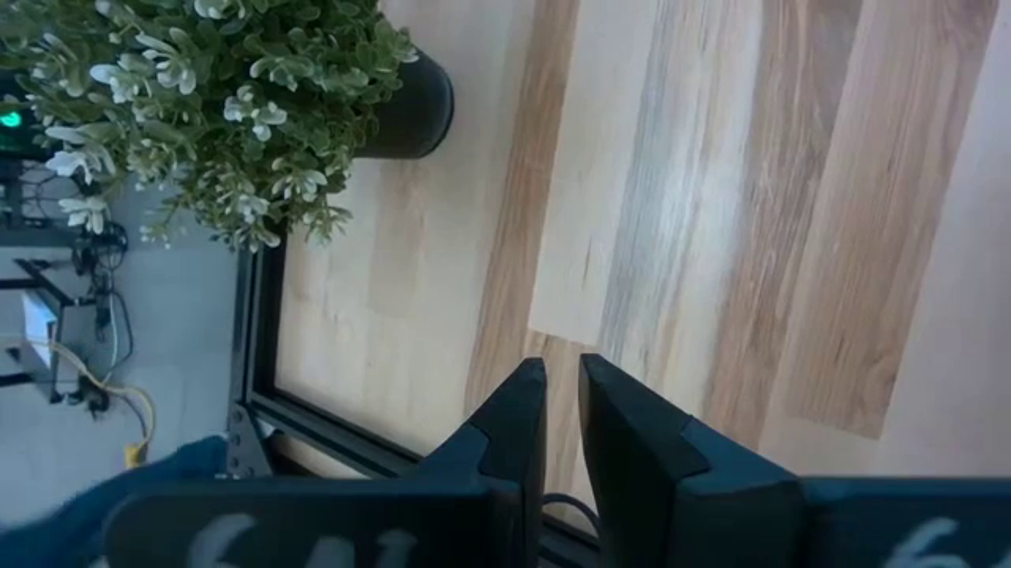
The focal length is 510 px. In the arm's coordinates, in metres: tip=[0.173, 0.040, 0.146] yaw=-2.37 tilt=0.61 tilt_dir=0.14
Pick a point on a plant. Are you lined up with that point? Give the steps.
Plant: pixel (135, 95)
Going straight down, the gripper lands at: (697, 326)
Error right in the image ≈ -0.128 m
Error up in the image ≈ 0.079 m
Image right, in the arm's axes = (cos(yaw), sin(yaw)) = (cos(-2.37), sin(-2.37)) = (-0.717, -0.697)
Image up, in the arm's axes = (-sin(yaw), cos(yaw)) = (0.697, -0.717)
Move = error right · image right + error up · image up = -0.128 · (-0.717, -0.697) + 0.079 · (0.697, -0.717) = (0.147, 0.033) m
Goal = tip + move = (0.173, 0.040) + (0.147, 0.033) = (0.320, 0.073) m
Length of the move = √(0.147² + 0.033²) = 0.151 m
Lined up (within 0.02 m)? 0.151 ≥ 0.02, so no
